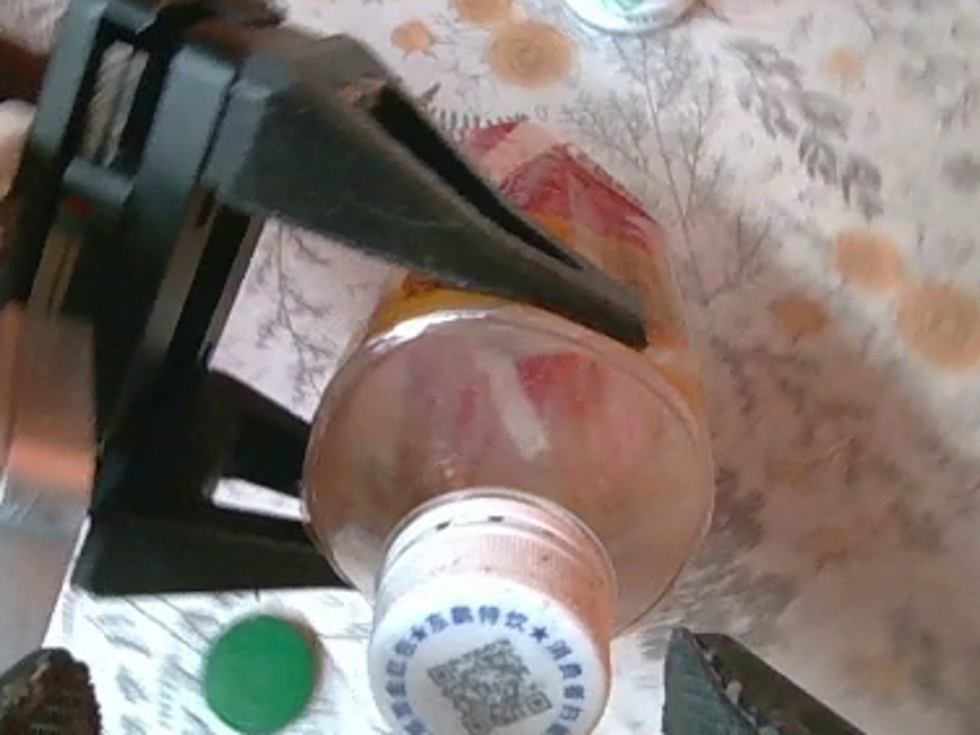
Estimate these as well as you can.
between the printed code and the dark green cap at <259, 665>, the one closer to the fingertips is the printed code.
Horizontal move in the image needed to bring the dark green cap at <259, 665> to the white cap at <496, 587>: right.
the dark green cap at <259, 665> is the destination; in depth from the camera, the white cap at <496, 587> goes farther
